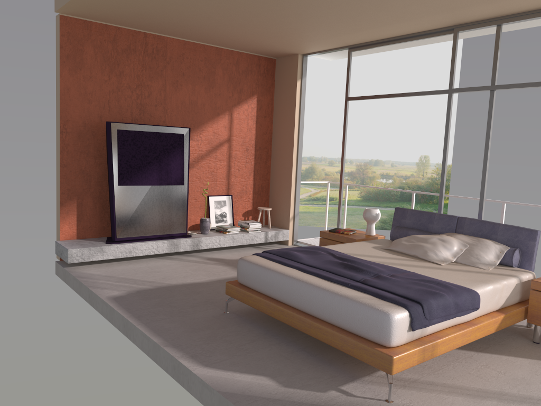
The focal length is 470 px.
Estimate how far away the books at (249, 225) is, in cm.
761.9
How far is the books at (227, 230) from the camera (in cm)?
740.6
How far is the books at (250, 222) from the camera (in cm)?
762.0
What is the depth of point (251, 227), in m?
7.61
